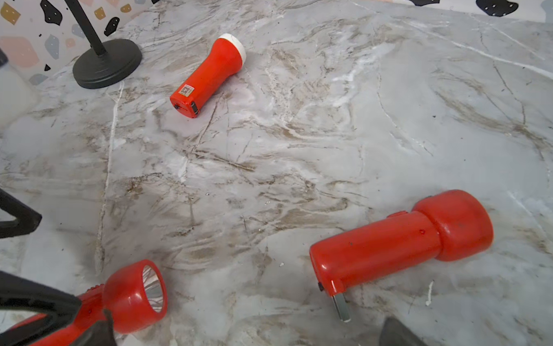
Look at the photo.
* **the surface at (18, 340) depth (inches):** 5
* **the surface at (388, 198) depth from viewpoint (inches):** 10
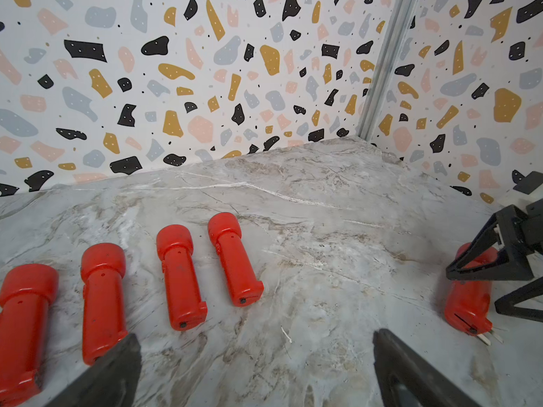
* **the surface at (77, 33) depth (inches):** 14
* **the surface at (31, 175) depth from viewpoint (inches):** 16
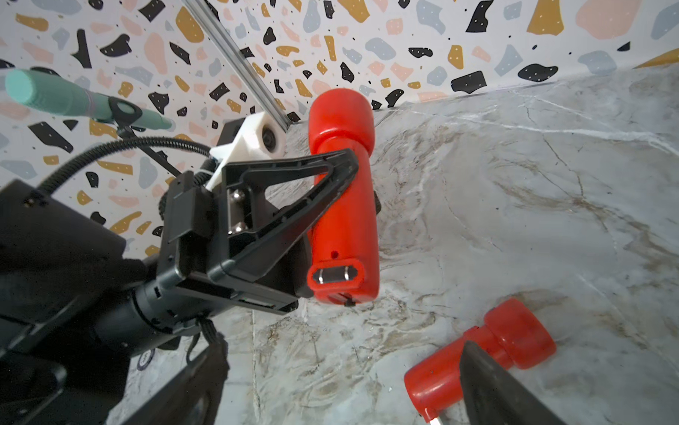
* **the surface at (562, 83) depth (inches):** 14
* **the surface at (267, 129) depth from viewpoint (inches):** 8
